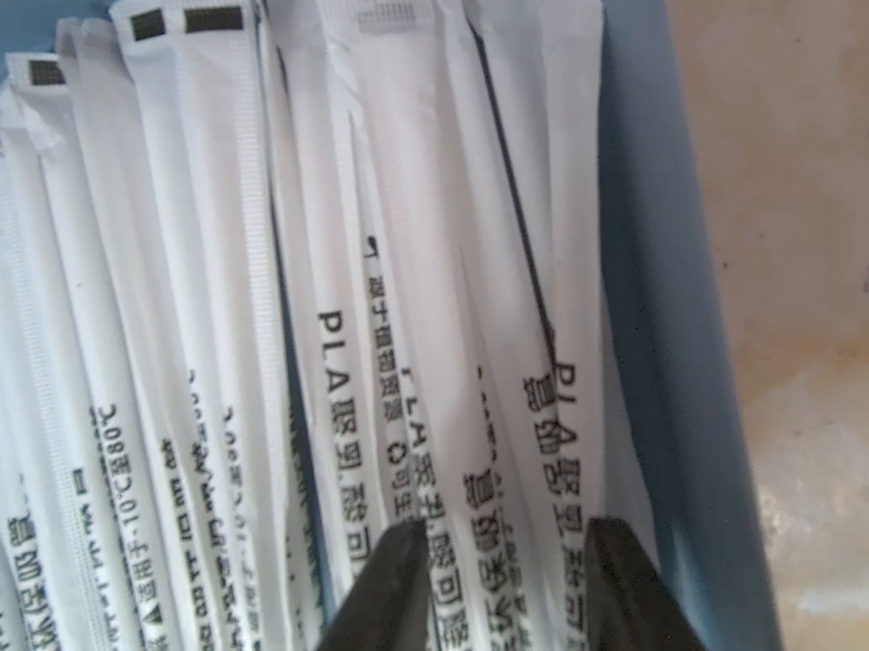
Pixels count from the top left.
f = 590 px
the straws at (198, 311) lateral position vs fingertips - left 6 cm
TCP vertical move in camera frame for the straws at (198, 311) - up
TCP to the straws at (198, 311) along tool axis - 4 cm
